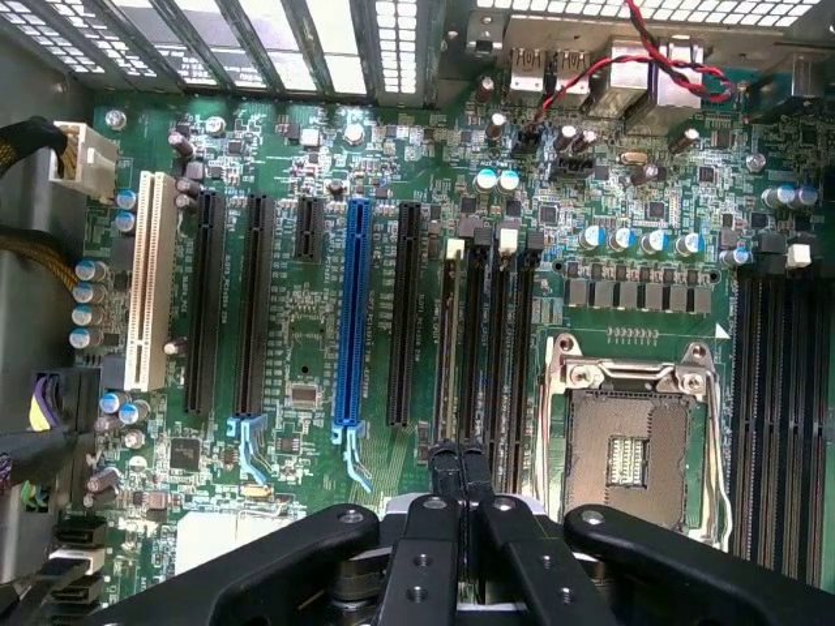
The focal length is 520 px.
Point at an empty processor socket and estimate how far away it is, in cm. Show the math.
Pixel: (629, 442)
Opposite edges: (567, 455), (684, 462)
Span in pixels = √((684 - 567)² + (462 - 455)²) = 117 px
Physical span ≈ 4.9 cm
Distance = focal length × physical span / span in pixels = 520 × 4.9 / 117 = 21.8 cm
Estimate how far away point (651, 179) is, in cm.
20.6
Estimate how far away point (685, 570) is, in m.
0.09
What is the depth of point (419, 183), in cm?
21.5
